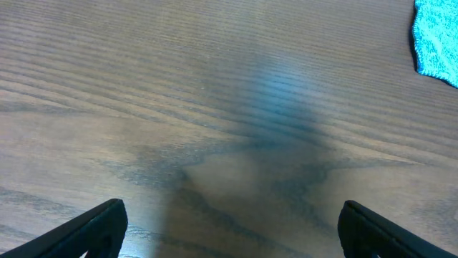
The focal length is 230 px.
Tell me whether the jaws would still fall short of the blue cloth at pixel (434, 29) once pushed 10 centimetres along their axis. Answer: yes
Horizontal alignment with the blue cloth requires moving which way, left or right? Answer: right
To have my jaws aim straight at the blue cloth, which way in my camera view: up or down? Answer: up
